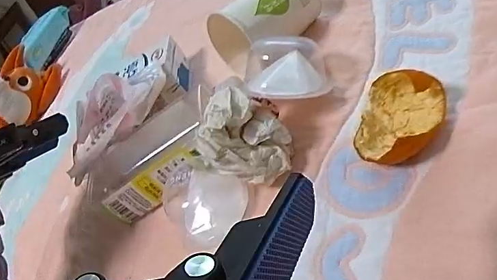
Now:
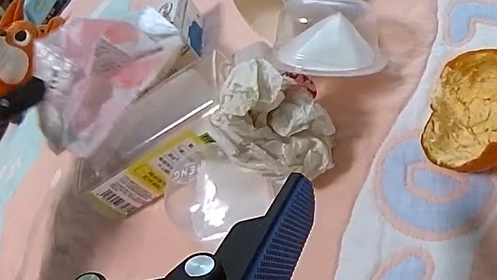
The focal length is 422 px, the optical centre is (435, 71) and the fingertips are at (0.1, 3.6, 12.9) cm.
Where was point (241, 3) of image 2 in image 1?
[219, 47]
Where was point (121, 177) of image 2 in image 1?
[126, 189]
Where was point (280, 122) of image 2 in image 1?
[249, 134]
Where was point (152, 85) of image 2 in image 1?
[149, 115]
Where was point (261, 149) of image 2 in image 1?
[235, 154]
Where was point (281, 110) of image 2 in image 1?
[250, 125]
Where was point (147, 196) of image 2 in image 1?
[148, 205]
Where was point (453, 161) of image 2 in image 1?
[376, 156]
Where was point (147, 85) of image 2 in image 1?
[146, 115]
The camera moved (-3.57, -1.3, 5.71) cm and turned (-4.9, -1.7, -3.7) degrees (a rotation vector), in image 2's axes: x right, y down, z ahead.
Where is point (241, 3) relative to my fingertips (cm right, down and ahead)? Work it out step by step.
Match in image 1: (219, 47)
Lens distortion: too large to triangulate
Depth by eye ≈ 26.6 cm
Right of the camera ≈ -13.4 cm
Down from the camera ≈ -4.6 cm
From the fingertips = (right, down, depth) − fingertips = (-13.4, -4.6, 26.6) − (0.1, 3.6, 12.9) = (-13.5, -8.2, 13.7) cm
Between the fingers? no
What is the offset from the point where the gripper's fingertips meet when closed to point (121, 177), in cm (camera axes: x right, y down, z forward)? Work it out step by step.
Match in image 1: (126, 189)
Lens distortion: significant, but it mostly cancels in the depth
Corrected for the turn = (126, 189) rotated by (4.9, 1.7, 3.7) degrees = (145, 130)
Disparity in y = 130 − 177 = -47 px
Pixels from centre = 130 − 71 = 59 px
Depth = (focal length × move down − pixels from centre × move ahead) ÷ disparity = (422 × (-1.3) − 59 × 5.71) ÷ (-47) = (-548.6 − 336.89) ÷ (-47) = -885.49 ÷ (-47) = 18.8 cm
Right of the camera ≈ -18.1 cm
Down from the camera ≈ 6.2 cm
From the fingertips = (right, down, depth) − fingertips = (-18.1, 6.2, 18.8) − (0.1, 3.6, 12.9) = (-18.2, 2.6, 5.9) cm
Between the fingers? no
